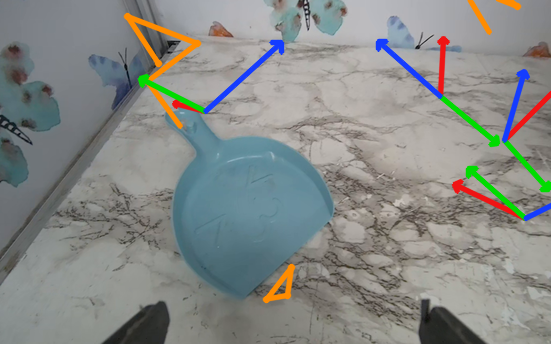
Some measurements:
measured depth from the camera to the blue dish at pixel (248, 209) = 267 millimeters
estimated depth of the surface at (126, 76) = 482 millimeters
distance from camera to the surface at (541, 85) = 375 millimeters
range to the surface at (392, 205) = 266 millimeters
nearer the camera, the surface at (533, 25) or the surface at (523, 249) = The surface at (523, 249)
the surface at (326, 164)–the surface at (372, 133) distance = 78 millimeters
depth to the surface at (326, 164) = 301 millimeters
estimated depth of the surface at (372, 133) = 327 millimeters
